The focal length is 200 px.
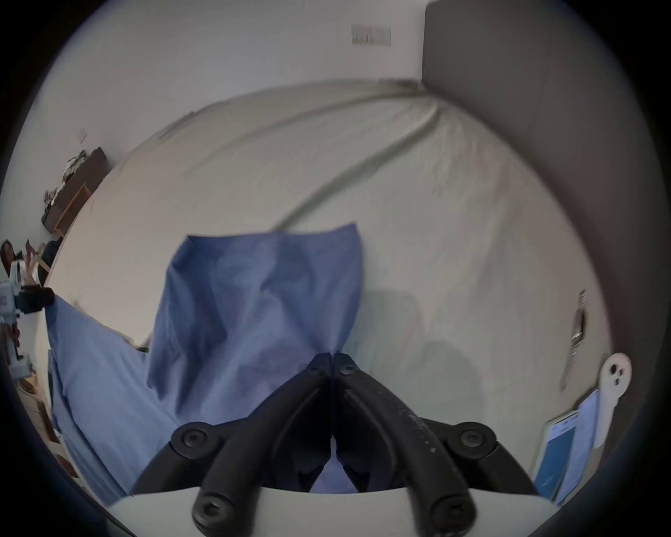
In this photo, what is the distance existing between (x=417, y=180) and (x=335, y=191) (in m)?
0.096

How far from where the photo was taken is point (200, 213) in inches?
7.70

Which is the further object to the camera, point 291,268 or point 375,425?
point 291,268

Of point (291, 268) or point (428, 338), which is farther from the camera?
point (291, 268)

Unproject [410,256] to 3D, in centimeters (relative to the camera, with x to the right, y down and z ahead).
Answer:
(6.0, -1.0, 15.1)

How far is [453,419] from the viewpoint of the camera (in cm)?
8.9

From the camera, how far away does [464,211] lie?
175 millimetres

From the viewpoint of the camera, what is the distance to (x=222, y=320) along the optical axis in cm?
13.4

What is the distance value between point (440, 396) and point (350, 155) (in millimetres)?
269

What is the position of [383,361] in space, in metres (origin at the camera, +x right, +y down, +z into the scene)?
(0.030, 0.058, 0.115)

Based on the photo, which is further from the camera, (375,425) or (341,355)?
(341,355)

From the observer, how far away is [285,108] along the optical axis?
0.388 m

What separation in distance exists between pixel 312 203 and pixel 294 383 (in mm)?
159

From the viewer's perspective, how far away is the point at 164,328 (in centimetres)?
11.9

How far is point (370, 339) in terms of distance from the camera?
0.122m

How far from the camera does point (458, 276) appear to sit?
14.0 cm

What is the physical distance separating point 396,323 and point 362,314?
0.079 ft

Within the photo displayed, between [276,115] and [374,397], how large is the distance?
1.699 ft

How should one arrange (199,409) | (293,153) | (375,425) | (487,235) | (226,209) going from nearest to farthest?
(375,425) → (199,409) → (487,235) → (226,209) → (293,153)

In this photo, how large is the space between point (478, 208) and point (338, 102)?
43.1cm

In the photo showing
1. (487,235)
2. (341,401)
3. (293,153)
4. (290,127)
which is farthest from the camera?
(290,127)

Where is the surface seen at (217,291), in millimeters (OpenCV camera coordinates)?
(-96, 18, 143)

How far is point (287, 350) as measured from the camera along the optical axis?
11.6 centimetres
